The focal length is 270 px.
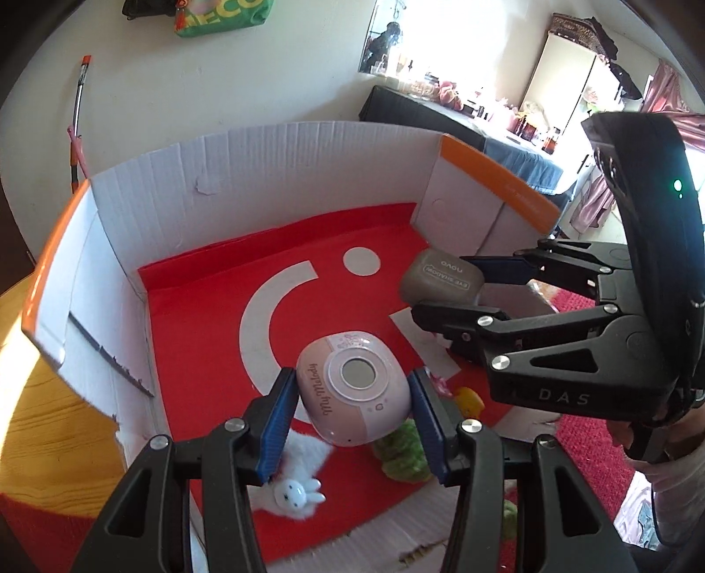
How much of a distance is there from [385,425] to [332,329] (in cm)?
9.9

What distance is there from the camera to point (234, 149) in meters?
0.142

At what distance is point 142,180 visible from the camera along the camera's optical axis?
11.5cm

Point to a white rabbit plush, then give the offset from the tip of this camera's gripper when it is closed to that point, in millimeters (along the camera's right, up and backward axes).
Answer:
(295, 489), offset (-26, -50, 29)

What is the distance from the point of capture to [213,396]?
0.143 meters

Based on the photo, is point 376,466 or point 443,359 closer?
point 376,466

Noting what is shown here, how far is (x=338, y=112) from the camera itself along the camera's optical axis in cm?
102.1

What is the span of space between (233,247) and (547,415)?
0.813 ft

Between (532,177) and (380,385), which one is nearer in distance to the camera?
(380,385)

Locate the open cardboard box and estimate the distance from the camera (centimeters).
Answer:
(309, 146), 16.8 centimeters

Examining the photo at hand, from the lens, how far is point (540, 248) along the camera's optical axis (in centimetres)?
14.8

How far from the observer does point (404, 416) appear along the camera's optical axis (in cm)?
10.4

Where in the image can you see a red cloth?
(591, 463)

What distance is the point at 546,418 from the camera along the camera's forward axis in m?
0.122

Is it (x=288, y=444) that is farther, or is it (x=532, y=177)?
(x=532, y=177)

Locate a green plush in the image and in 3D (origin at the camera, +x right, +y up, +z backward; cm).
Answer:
(403, 454), at (2.6, -7.5, -12.0)

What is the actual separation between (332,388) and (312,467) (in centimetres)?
5.3

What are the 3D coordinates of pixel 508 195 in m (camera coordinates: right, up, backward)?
(0.121, 0.086, -0.173)

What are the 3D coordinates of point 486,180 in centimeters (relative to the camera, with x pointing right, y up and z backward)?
(10.9, 10.2, -18.5)

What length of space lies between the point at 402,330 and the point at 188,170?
0.616ft

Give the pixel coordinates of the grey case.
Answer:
(441, 278)

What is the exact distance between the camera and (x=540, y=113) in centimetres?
113.7
